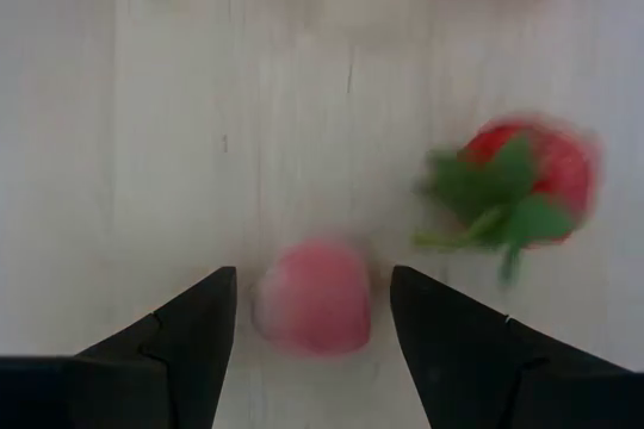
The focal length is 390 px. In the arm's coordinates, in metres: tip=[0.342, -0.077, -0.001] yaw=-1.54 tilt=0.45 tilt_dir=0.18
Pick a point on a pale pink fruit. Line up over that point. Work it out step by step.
Pale pink fruit: at (315, 312)
Spot straight below the gripper: (305, 285)
Error right in the image ~ 0.003 m
Error up in the image ~ -0.005 m
Image right, in the arm's axes = (cos(yaw), sin(yaw)) = (cos(-1.54), sin(-1.54)) = (0.031, -1.000)
Image up, in the arm's axes = (-sin(yaw), cos(yaw)) = (1.000, 0.031)
Move = error right * image right + error up * image up = 0.003 * (0.031, -1.000) + (-0.005) * (1.000, 0.031) = (-0.005, -0.003) m
Goal = tip + move = (0.342, -0.077) + (-0.005, -0.003) = (0.337, -0.080) m
Distance to move = sqrt((-0.005)**2 + (-0.003)**2) = 0.006 m
Lined up before the move (within 0.02 m)? 0.006 < 0.02, so yes
